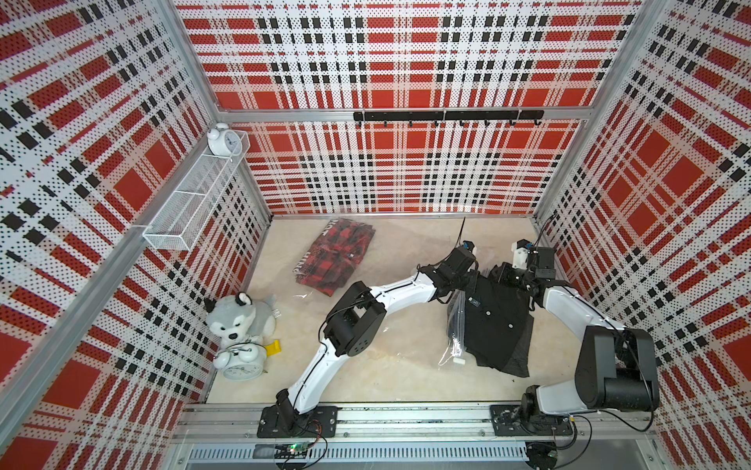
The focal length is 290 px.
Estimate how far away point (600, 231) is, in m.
0.920
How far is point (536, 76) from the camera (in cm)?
85.0
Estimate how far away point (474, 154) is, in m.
1.069
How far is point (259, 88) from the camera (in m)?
0.867
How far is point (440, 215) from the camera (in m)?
1.317
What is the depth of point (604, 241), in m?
0.905
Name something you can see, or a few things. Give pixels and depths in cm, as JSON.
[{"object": "red black plaid shirt", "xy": [327, 263], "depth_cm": 103.9}, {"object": "white wire mesh shelf", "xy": [202, 194], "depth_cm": 71.0}, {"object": "aluminium mounting rail", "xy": [209, 423], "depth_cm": 77.1}, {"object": "yellow small block", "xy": [275, 348], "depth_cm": 85.5}, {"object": "black hook rail", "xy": [513, 116], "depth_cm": 90.7}, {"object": "grey husky plush toy", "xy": [238, 318], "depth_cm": 74.2}]
